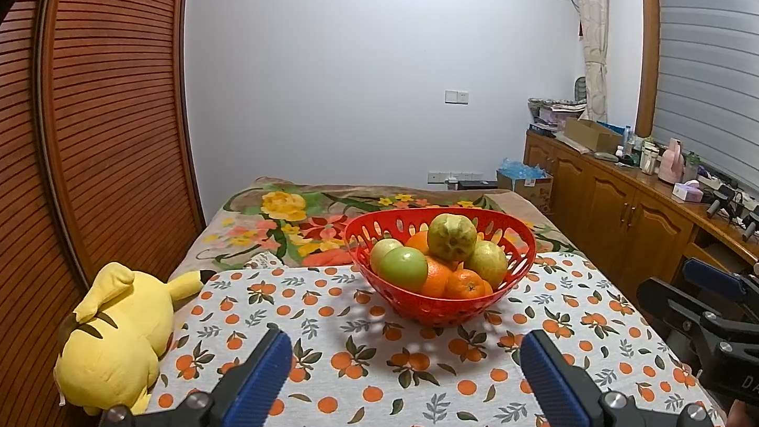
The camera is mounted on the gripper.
Operator: Hey, how wide's the big yellow-green round fruit at (452, 234)? Reply in plain English.
Robot: Probably around 5.9 centimeters.
Operator: From the red perforated basket at (435, 312), how far is the big yellow-green round fruit at (452, 234)? Reply in plain English.
Robot: approx 9.3 centimeters
Operator: please estimate depth for the red perforated basket
Reply in plain English.
Robot: Somewhere near 34.2 centimeters.
